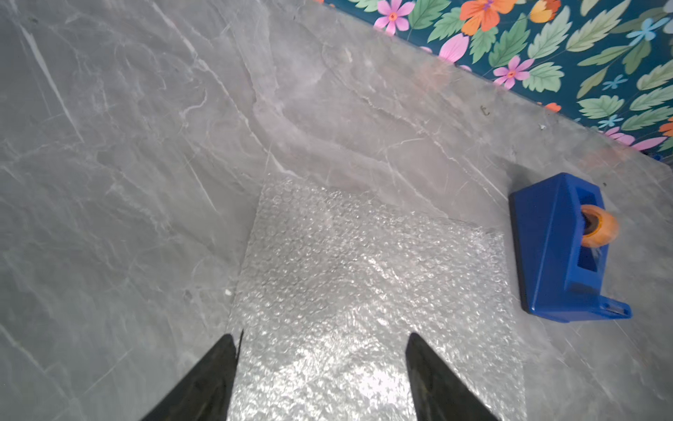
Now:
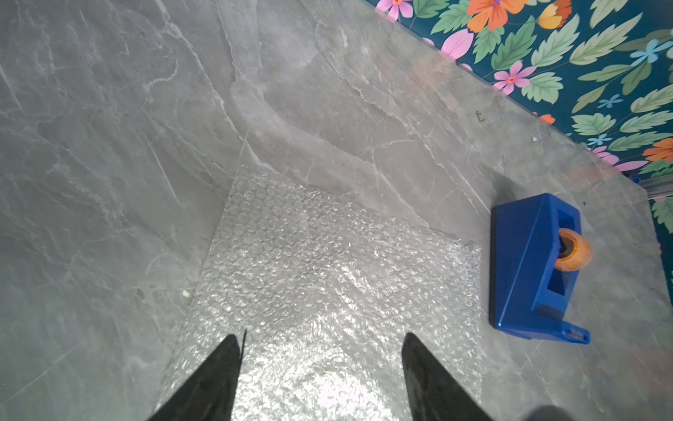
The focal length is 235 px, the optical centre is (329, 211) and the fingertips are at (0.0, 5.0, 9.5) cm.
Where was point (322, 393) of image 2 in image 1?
[363, 383]
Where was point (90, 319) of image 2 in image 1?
[147, 319]
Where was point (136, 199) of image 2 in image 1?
[180, 210]
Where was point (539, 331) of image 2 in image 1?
[575, 309]
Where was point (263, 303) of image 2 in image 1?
[299, 298]
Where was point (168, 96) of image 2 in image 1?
[200, 120]
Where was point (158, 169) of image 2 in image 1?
[196, 183]
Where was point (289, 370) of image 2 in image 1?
[328, 361]
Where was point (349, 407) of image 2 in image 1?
[391, 396]
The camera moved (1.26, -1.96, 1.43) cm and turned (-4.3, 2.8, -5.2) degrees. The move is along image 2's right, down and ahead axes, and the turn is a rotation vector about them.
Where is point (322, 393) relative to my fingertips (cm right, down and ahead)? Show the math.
In image 1: (363, 383)
Lens distortion: small
Corrected for the turn = (363, 383) rotated by (4.3, -2.8, 5.2) degrees = (336, 358)
Parallax in y = 358 - 393 = -35 px
Pixels from centre = 358 - 211 = 147 px
Depth = (focal length * move down - pixels from centre * move ahead) / parallax = (235 * (-1.96) - 147 * 1.43) / (-35) = (-460.6 - 210.21) / (-35) = -670.81 / (-35) = 19.2 cm
Right of the camera ≈ -0.5 cm
Down from the camera ≈ 14.0 cm
Offset = (right, down, depth) - fingertips = (-0.5, 14.0, 19.2) - (0.0, 5.0, 9.5) = (-0.5, 9.0, 9.7) cm
Between the fingers? no
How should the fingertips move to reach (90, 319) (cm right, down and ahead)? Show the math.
In image 1: (147, 319)
Lens distortion: small
Corrected for the turn = (147, 319) rotated by (4.3, -2.8, 5.2) degrees = (125, 285)
Parallax in x = 125 - 90 = 35 px
Pixels from centre = 125 - 329 = -204 px
Depth = (focal length * move right - pixels from centre * move ahead) / parallax = (235 * 1.26 - (-204) * 1.43) / 35 = (296.1 - (-291.72)) / 35 = 587.82 / 35 = 16.8 cm
Right of the camera ≈ -17.1 cm
Down from the camera ≈ 7.2 cm
Offset = (right, down, depth) - fingertips = (-17.1, 7.2, 16.8) - (0.0, 5.0, 9.5) = (-17.1, 2.2, 7.3) cm
Between the fingers? no
